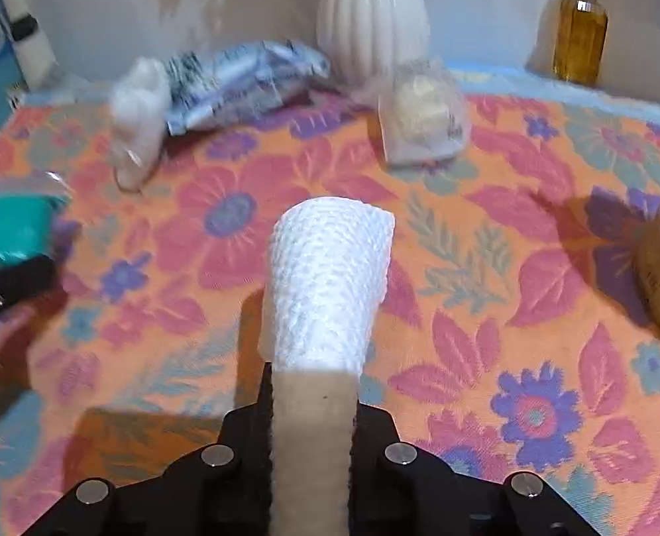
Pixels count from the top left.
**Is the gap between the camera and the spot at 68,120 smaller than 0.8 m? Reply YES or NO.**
YES.

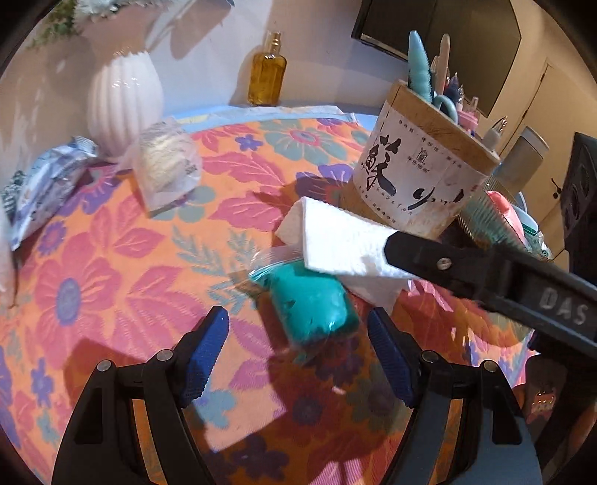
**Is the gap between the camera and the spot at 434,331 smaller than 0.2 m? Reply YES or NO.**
YES.

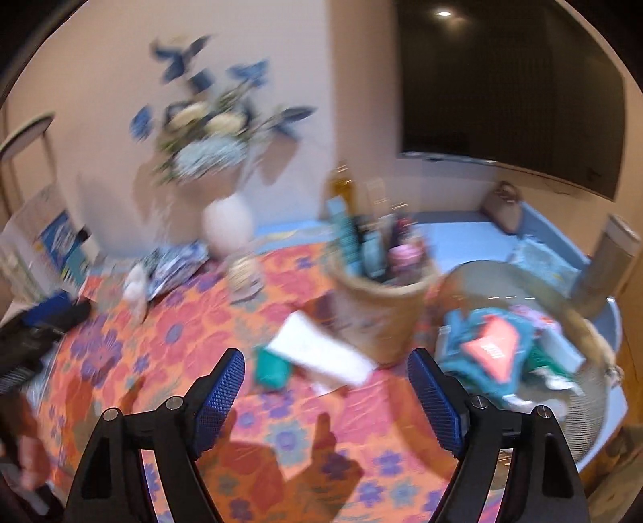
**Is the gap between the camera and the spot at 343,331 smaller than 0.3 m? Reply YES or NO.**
YES.

